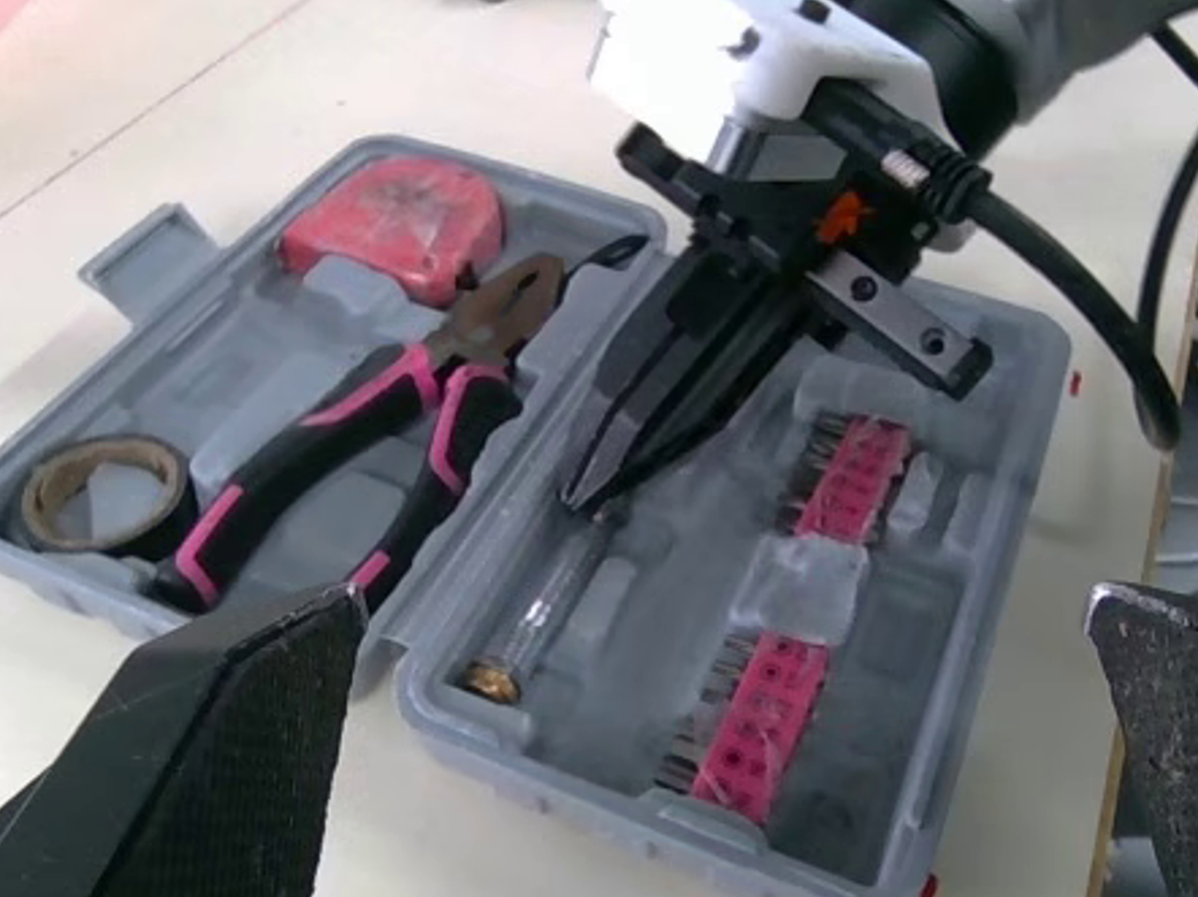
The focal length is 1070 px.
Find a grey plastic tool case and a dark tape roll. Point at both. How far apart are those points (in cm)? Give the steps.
Grey plastic tool case: at (234, 348), depth ~ 31.2 cm
Dark tape roll: at (60, 478), depth ~ 27.7 cm
Gap in the image plane ~ 5.2 cm
Depth gap = 31.2 - 27.7 = 3.5 cm
Distance = sqrt(gap in the image plane**2 + depth gap**2) = sqrt(5.2**2 + 3.5**2) = 6.3 cm
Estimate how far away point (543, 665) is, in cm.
24.6
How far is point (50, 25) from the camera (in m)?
0.447
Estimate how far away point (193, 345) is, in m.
0.310
